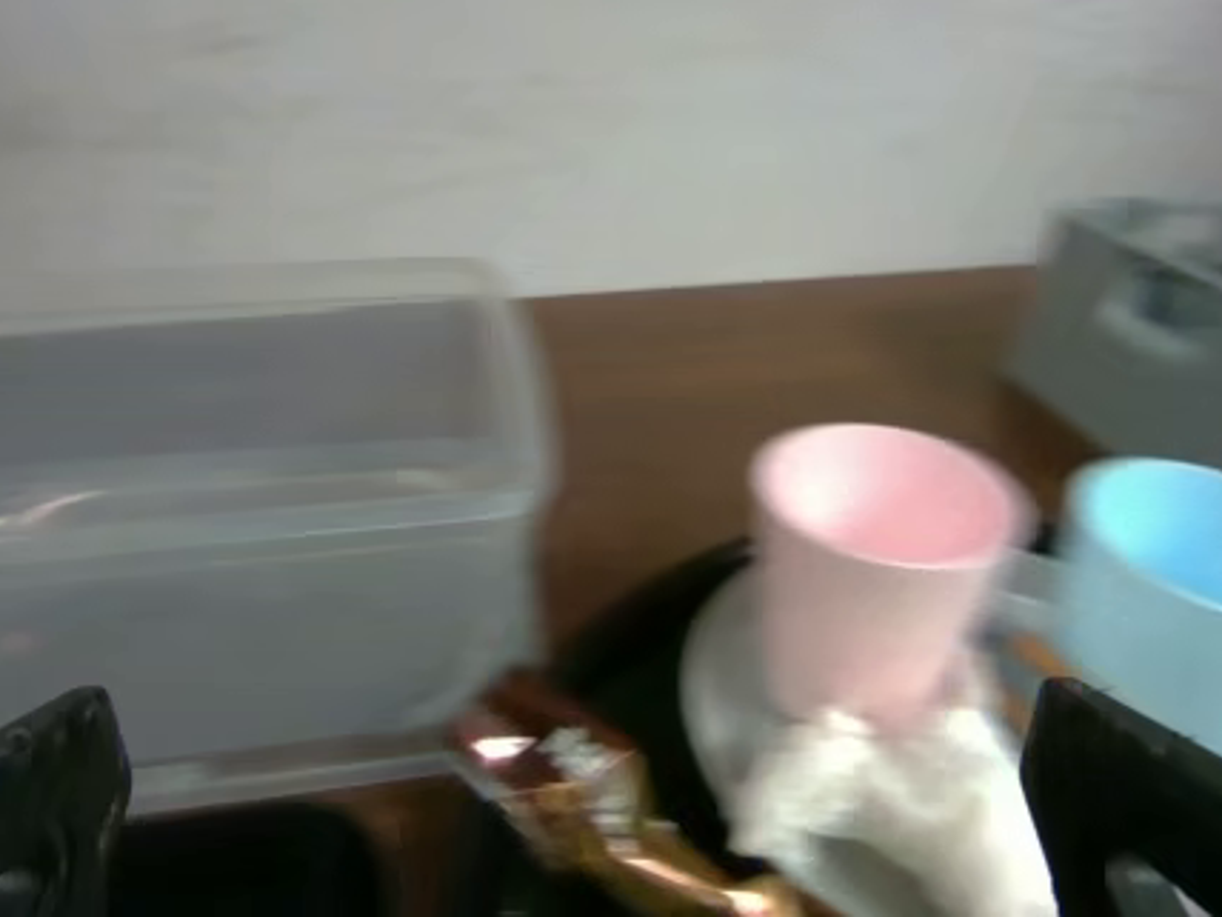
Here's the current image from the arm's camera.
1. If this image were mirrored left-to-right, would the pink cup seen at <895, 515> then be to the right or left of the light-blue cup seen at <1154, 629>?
right
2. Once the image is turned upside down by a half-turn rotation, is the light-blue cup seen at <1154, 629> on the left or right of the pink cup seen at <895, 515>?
left
